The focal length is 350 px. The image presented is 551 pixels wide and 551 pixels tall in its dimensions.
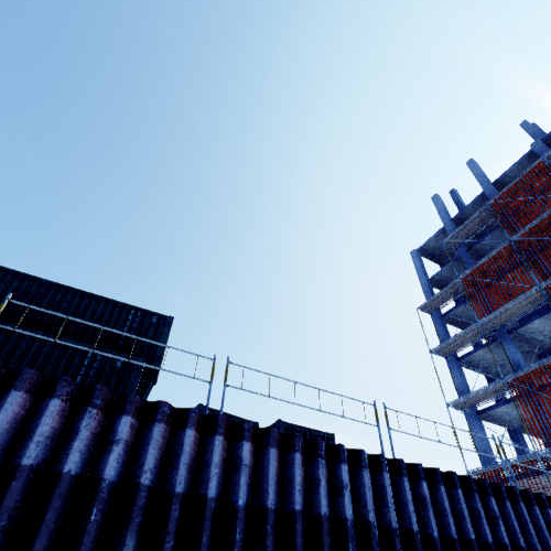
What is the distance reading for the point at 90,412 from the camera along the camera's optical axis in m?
4.94

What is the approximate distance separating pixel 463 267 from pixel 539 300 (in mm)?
9067

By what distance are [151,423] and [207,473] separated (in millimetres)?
1153

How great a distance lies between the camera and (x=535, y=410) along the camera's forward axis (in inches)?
785

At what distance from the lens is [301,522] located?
542cm

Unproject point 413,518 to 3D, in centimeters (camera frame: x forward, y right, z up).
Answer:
(645, 257, -455)

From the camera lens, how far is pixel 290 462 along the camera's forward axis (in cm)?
602

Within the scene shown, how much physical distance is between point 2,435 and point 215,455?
2.90 m

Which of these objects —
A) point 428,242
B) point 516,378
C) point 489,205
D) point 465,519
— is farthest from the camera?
point 428,242

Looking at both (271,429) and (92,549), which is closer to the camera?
(92,549)

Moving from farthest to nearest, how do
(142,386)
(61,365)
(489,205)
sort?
(489,205)
(142,386)
(61,365)

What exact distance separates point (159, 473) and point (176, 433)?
61 centimetres

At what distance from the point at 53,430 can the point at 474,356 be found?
2701cm

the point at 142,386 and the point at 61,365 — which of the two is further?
the point at 142,386

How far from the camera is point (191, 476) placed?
5167 mm

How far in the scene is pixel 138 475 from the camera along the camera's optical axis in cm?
478

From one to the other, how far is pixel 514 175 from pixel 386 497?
29967 millimetres

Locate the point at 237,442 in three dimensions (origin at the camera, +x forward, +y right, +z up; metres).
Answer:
(5.80, -0.65, -2.84)

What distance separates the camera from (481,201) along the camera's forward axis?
30233 millimetres

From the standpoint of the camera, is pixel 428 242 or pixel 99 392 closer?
pixel 99 392

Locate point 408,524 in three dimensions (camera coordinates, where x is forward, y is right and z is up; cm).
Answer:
(638, 244, -461)

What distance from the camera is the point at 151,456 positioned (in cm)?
497

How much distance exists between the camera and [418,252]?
34.2m
